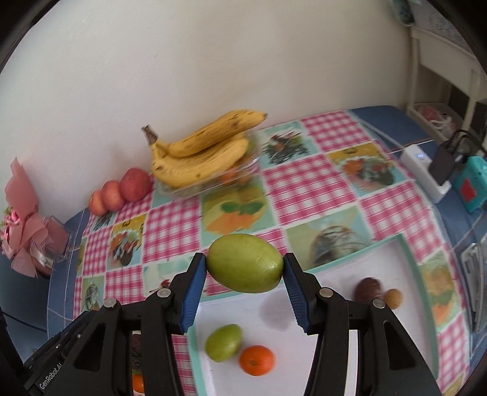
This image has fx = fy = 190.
Query: Of the right or left border of the picture, which does the dark fruit at (367, 289) sit away from?
1: left 2: right
Result: 1
Query: From the camera's perspective, is 'to the right of the dark fruit at (367, 289)' a wrong description of where the green fruit at (245, 262) is?
1: no 2: yes
Result: 2
Query: In 'the dark fruit at (367, 289) is ___ the camera than the green fruit at (245, 262)', which phrase, closer to or farther from, would make the sentence wrong?
1: closer to 2: farther from
Result: 1
